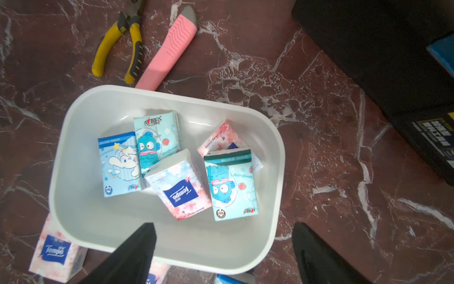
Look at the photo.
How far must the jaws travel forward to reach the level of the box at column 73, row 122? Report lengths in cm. 10.4
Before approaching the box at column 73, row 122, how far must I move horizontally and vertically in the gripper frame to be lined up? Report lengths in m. 0.170 to the left, 0.024 up
